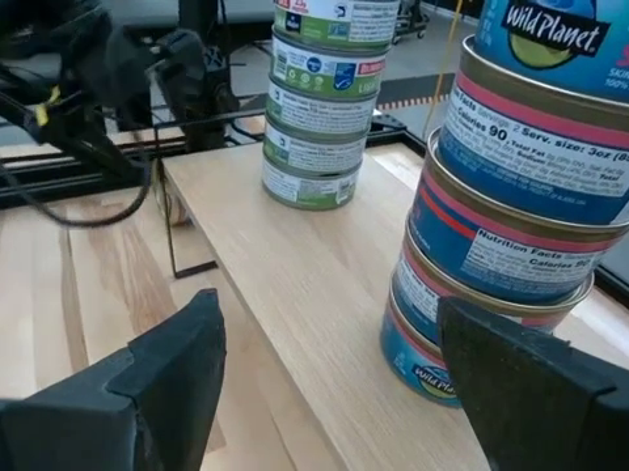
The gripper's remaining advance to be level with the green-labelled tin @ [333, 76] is 8 inches.
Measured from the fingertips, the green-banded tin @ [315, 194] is 9 inches away.
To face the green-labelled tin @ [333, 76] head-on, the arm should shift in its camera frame up.
